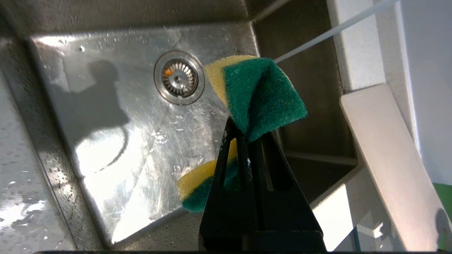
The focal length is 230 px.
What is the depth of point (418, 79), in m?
0.471
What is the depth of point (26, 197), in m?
0.185
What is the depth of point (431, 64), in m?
0.448
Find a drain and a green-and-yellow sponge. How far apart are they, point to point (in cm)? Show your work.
Drain: pixel (178, 70), depth: about 50.0 cm
Green-and-yellow sponge: pixel (251, 85), depth: about 11.6 cm
Difference across the image: about 16.1 cm
Depth difference = 50.0 - 11.6 = 38.4 cm
Distance = sqrt(difference across the image^2 + depth difference^2) = sqrt(16.1^2 + 38.4^2) = 41.6 cm
